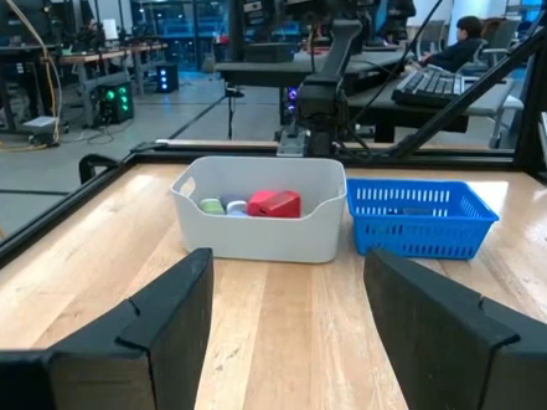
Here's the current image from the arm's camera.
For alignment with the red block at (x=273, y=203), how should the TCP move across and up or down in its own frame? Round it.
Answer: right by 0.02 metres, down by 0.13 metres
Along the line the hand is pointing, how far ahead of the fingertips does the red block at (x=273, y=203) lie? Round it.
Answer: 0.36 metres
